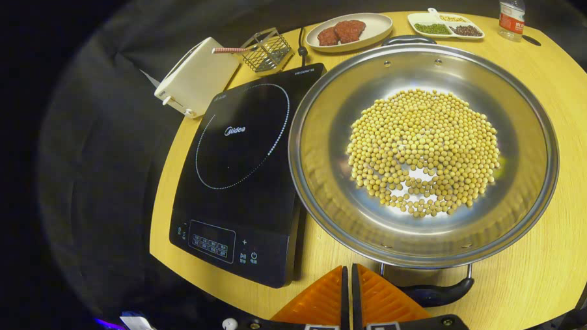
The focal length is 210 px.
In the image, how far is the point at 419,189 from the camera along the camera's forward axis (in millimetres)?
176

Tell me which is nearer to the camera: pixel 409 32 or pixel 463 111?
pixel 463 111

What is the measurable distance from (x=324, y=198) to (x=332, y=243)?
6.9 centimetres

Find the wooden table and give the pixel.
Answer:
(582, 158)

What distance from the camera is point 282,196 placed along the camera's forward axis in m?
0.23

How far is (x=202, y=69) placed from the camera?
1.440 ft

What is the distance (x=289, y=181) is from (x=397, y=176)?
0.389 ft

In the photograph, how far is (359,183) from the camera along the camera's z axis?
0.679ft

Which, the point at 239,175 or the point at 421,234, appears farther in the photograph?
the point at 239,175

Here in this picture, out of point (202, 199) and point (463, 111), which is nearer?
point (463, 111)

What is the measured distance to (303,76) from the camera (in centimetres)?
30.3

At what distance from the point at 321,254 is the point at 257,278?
83mm

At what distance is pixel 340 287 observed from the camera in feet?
0.32

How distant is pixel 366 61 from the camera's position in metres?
0.22

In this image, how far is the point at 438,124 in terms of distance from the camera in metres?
0.19

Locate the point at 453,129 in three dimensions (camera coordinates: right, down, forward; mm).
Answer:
(170, -49, 176)

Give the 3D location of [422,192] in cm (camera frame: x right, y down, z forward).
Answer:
(12.4, 2.9, 17.2)

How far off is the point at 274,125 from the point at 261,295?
263 mm
